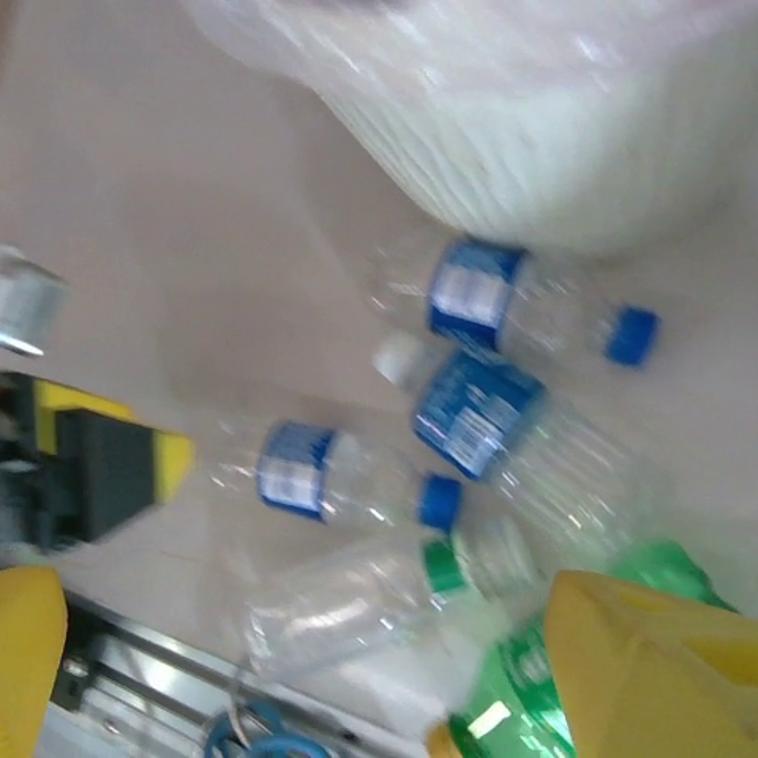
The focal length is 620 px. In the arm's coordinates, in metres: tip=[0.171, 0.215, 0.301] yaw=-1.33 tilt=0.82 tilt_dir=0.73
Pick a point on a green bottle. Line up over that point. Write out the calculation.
Green bottle: at (512, 719)
Spot straight below the gripper: (526, 551)
Gap right in the image ~ -0.010 m
Gap up in the image ~ -0.076 m
Image right, in the arm's axes = (cos(yaw), sin(yaw)) = (cos(-1.33), sin(-1.33)) = (0.238, -0.971)
Image up, in the arm's axes = (-sin(yaw), cos(yaw)) = (0.971, 0.238)
Move = gap right * image right + gap up * image up = -0.010 * (0.238, -0.971) + (-0.076) * (0.971, 0.238) = (-0.076, -0.008) m
Goal = tip + move = (0.171, 0.215) + (-0.076, -0.008) = (0.095, 0.207) m
Length of the move = sqrt((-0.076)**2 + (-0.008)**2) = 0.076 m
Lined up to begin with (within 0.02 m)? 0.076 >= 0.02, so no
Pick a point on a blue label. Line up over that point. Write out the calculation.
Blue label: at (294, 454)
Spot straight below the gripper: (526, 551)
Gap right in the image ~ -0.123 m
Gap up in the image ~ 0.053 m
Image right, in the arm's axes = (cos(yaw), sin(yaw)) = (cos(-1.33), sin(-1.33)) = (0.238, -0.971)
Image up, in the arm's axes = (-sin(yaw), cos(yaw)) = (0.971, 0.238)
Move = gap right * image right + gap up * image up = -0.123 * (0.238, -0.971) + 0.053 * (0.971, 0.238) = (0.022, 0.132) m
Goal = tip + move = (0.171, 0.215) + (0.022, 0.132) = (0.193, 0.347) m
Length of the move = sqrt(0.022**2 + 0.132**2) = 0.134 m
Lined up to begin with (within 0.02 m)? 0.134 >= 0.02, so no
